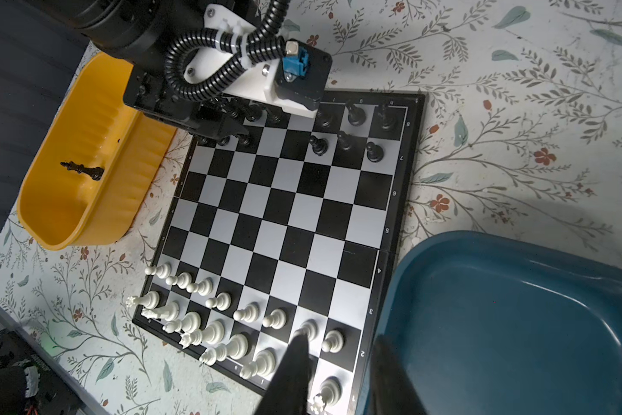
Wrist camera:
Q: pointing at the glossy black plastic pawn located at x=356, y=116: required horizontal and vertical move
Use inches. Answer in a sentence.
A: Aligning the claw with the glossy black plastic pawn located at x=356, y=116 in the tool frame takes 0.7 inches right and 0.7 inches up.
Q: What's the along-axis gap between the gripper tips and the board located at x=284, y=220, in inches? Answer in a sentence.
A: Counting only the direction the gripper points, the board is ahead of the jaw tips by 7.3 inches.
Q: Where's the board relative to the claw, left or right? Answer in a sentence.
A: In this image, the board sits on the gripper's left.
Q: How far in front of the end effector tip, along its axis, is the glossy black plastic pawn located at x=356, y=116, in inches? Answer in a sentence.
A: The fingertips would come level with the glossy black plastic pawn located at x=356, y=116 after a forward move of 8.4 inches.
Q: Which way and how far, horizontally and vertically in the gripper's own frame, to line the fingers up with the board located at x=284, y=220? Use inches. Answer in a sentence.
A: To center the board located at x=284, y=220 on the tool axis, the gripper moves 2.1 inches left and 2.9 inches down.
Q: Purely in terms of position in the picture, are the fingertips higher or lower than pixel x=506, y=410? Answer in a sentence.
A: The fingertips are higher in the picture.
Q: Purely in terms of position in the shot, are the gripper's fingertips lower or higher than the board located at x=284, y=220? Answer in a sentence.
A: The gripper's fingertips are lower in the shot.
